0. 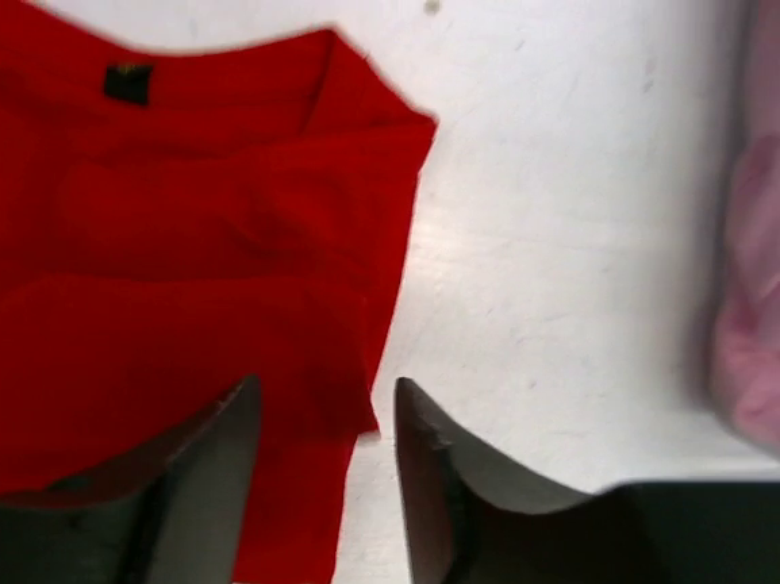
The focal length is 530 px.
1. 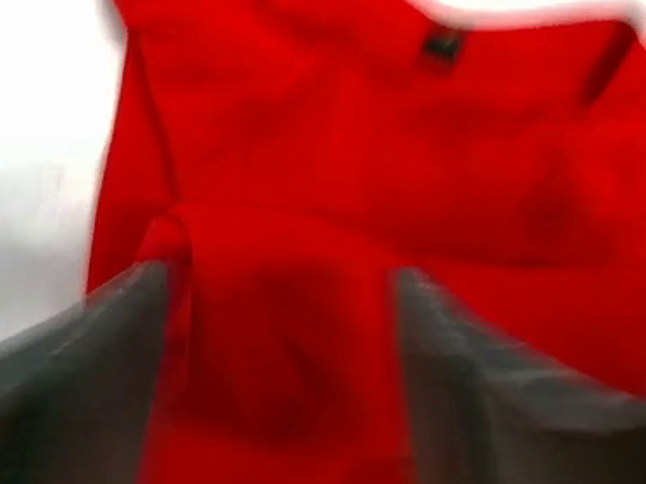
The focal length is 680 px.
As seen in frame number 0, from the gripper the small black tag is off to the left.
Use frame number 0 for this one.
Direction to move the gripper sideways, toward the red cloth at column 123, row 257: left.
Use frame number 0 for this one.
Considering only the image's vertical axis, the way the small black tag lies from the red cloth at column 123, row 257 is up.
